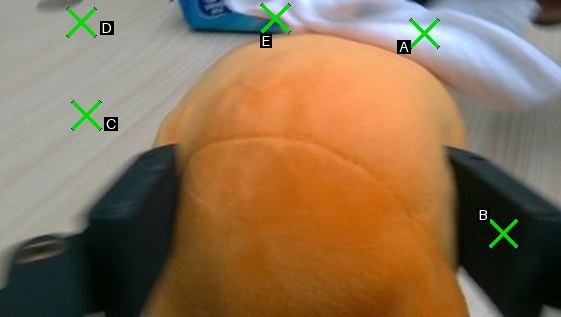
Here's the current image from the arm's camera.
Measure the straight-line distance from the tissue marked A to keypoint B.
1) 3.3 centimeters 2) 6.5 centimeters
2
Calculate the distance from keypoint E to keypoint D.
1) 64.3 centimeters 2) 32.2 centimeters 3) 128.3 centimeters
2
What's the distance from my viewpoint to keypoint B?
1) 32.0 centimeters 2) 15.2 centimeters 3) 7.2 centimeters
3
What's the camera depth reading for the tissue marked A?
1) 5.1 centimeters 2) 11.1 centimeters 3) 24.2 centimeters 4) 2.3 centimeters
2
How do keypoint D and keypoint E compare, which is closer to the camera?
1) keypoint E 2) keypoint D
1
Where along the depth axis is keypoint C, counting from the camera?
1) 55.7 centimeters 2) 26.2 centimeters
2
